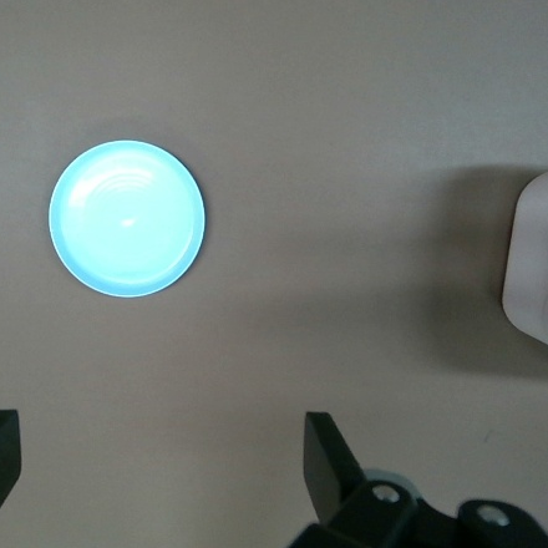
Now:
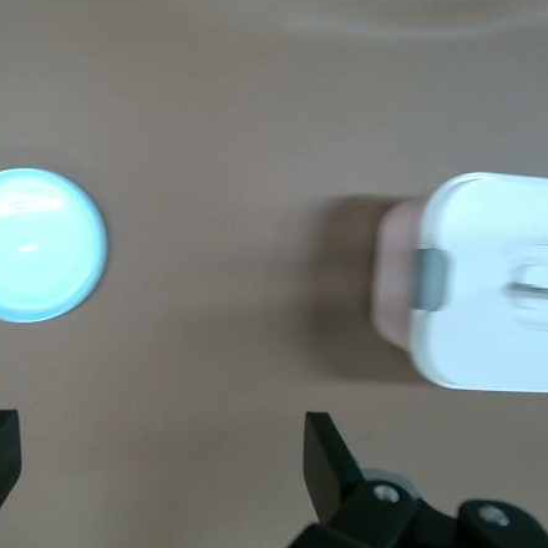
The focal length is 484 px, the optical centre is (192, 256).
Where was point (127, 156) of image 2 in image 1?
[231, 125]
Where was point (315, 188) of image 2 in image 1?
[440, 157]
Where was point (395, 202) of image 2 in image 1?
[539, 172]
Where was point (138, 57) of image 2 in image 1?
[244, 18]
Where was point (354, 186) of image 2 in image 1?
[487, 154]
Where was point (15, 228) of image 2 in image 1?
[117, 201]
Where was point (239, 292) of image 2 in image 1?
[349, 271]
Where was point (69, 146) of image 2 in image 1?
[170, 116]
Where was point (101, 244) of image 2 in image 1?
[201, 219]
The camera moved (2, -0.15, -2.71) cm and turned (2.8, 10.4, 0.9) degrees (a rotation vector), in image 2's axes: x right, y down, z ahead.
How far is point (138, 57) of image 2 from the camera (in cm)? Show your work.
In image 1: (244, 18)
Lens distortion: small
With the camera's turn undone = (244, 18) rotated by (-2.8, -10.4, -0.9) degrees = (152, 47)
Parallax in x = 152 − 138 = 14 px
Pixels from centre = 152 − 192 = -40 px
Depth = (focal length × move right − pixels from centre × move ahead) / parallax = (484 × 2 − (-40) × (-2.71)) / 14 = (968 − 108.4) / 14 = 859.6 / 14 = 61.4 cm
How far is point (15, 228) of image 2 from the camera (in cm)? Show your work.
In image 1: (117, 201)
Lens distortion: small
With the camera's turn undone = (117, 201) rotated by (-2.8, -10.4, -0.9) degrees = (23, 225)
Parallax in x = 23 − 15 = 8 px, too small to triangulate
Estimated depth ≈ 58.8 cm
